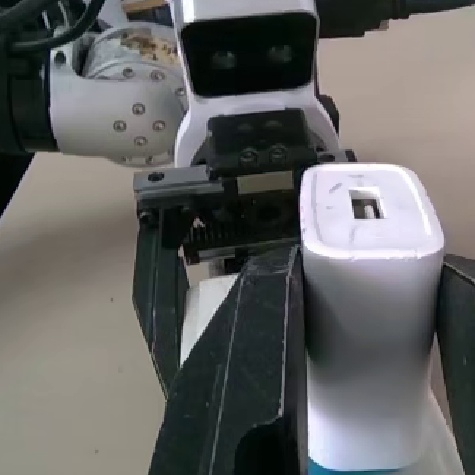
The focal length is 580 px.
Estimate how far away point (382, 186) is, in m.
0.102
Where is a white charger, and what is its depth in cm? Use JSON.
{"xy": [373, 237], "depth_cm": 8.8}
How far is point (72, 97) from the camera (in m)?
0.245
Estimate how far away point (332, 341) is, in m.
0.091
